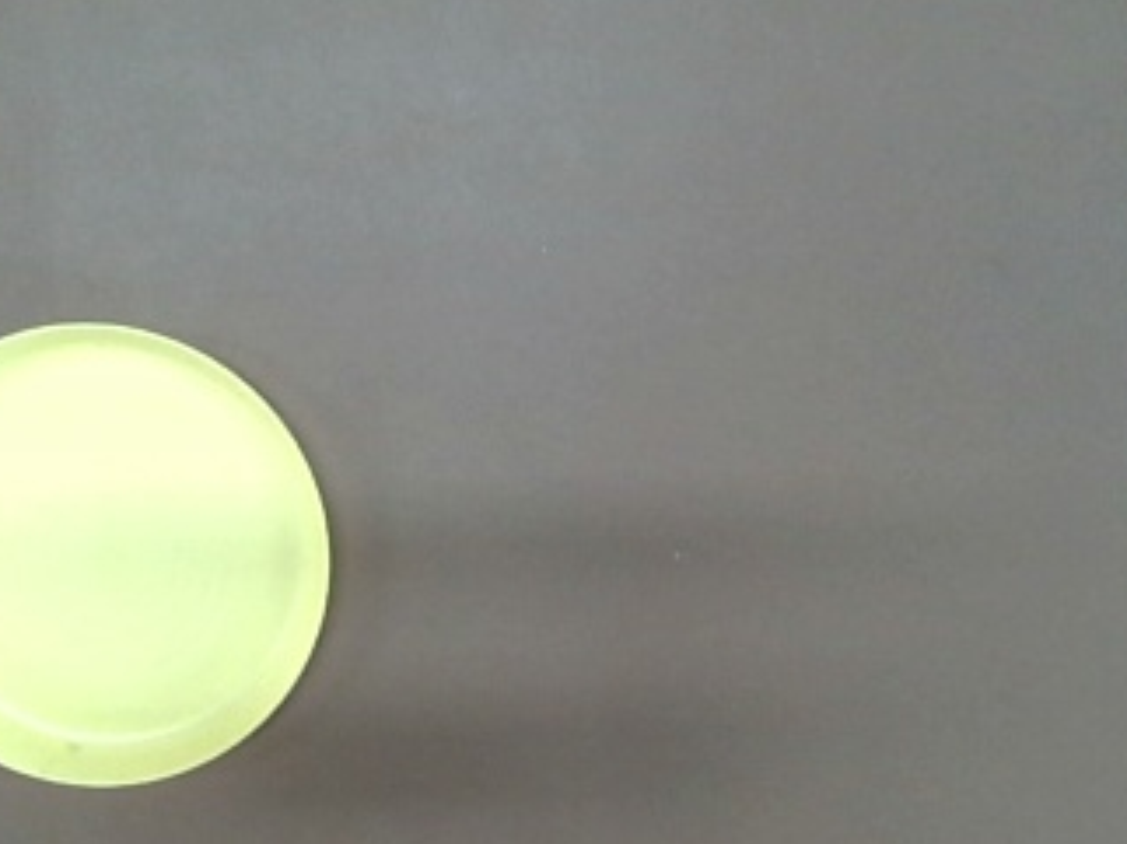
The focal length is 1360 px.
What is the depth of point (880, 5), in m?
0.516
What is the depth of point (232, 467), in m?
0.542
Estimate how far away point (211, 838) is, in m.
0.573
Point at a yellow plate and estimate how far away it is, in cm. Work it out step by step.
Location: (96, 555)
Opposite edges: (92, 323), (92, 782)
Apparent span = 782 - 323 = 459 px
True span ≈ 18.6 cm
Depth = focal length · true span / apparent span = 1360 · 18.6 / 459 = 55.1 cm
